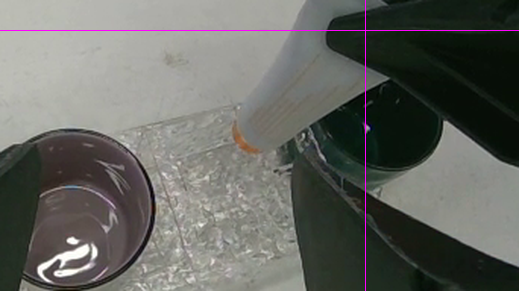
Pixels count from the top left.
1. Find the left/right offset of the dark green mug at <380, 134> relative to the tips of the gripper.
right 15.0 cm
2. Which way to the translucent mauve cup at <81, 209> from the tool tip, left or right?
left
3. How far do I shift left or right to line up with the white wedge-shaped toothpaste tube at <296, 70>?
right 5.1 cm
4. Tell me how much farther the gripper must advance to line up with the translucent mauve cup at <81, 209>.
10.9 cm
